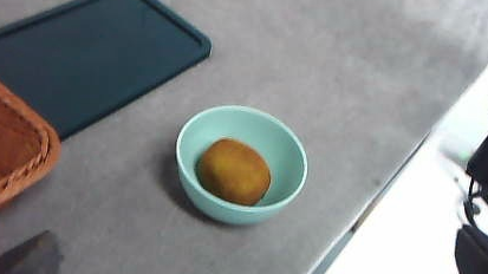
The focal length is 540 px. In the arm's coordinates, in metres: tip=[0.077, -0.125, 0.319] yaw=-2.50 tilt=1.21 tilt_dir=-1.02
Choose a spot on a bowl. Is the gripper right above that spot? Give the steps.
Bowl: at (244, 124)
Spot straight below the gripper: below the picture
Offset right in the picture ≈ 0.040 m
Offset up in the picture ≈ 0.316 m
Picture right, in the arm's axes = (cos(yaw), sin(yaw)) = (cos(-2.50), sin(-2.50)) = (-0.801, -0.598)
Picture up, in the arm's axes = (-sin(yaw), cos(yaw)) = (0.598, -0.801)
Move = offset right * picture right + offset up * picture up = 0.040 * (-0.801, -0.598) + 0.316 * (0.598, -0.801) = (0.157, -0.277) m
New position = tip + move = (0.077, -0.125) + (0.157, -0.277) = (0.234, -0.402) m
Distance to move = sqrt(0.157^2 + (-0.277)^2) = 0.318 m
Lined up (within 0.02 m)? 0.318 >= 0.02, so no
